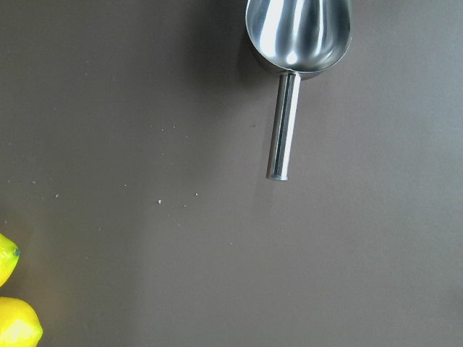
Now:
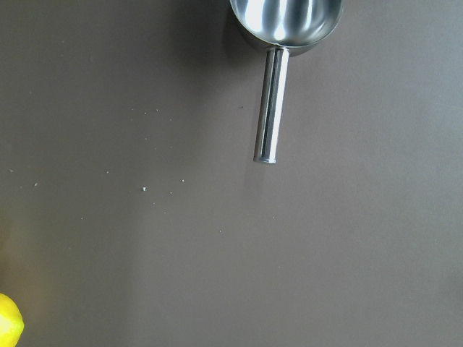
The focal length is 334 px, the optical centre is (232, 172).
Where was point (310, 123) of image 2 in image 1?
[318, 142]
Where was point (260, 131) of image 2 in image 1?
[273, 150]
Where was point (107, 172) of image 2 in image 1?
[125, 185]
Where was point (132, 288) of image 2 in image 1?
[145, 296]
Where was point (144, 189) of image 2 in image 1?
[159, 201]
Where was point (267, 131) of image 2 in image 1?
[279, 150]
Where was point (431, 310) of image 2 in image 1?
[431, 323]
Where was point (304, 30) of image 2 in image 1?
[314, 55]
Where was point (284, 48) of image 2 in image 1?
[296, 73]
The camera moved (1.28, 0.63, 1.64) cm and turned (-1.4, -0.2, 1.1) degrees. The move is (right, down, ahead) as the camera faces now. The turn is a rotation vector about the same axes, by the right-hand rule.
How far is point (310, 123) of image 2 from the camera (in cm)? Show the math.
Same point in image 1: (318, 142)
Lens distortion: small
Corrected for the turn = (318, 142) rotated by (1.4, 0.2, -1.1) degrees = (319, 132)
Parallax in x = 319 - 310 = 9 px, too small to triangulate
Depth by eye ≈ 32.4 cm
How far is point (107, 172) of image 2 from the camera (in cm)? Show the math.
Same point in image 1: (125, 185)
Lens distortion: small
Corrected for the turn = (125, 185) rotated by (1.4, 0.2, -1.1) degrees = (127, 179)
Parallax in x = 127 - 107 = 20 px
Pixels from centre = 127 - 232 = -105 px
Depth = (focal length * move right - pixels from centre * move ahead) / parallax = (334 * 1.28 - (-105) * 1.64) / 20 = (427.52 - (-172.2)) / 20 = 599.72 / 20 = 30.0 cm
